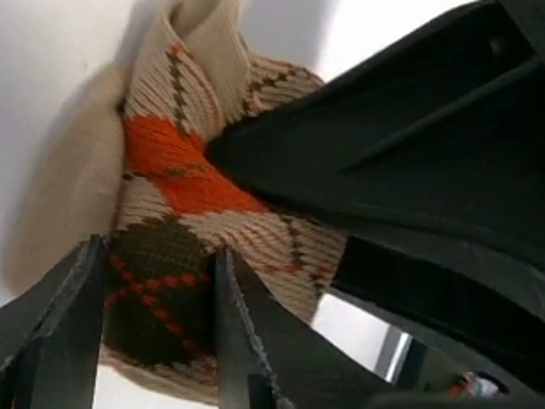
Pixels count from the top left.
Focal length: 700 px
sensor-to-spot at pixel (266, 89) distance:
175 mm
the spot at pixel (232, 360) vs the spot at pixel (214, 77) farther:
the spot at pixel (214, 77)
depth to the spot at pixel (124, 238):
153 mm
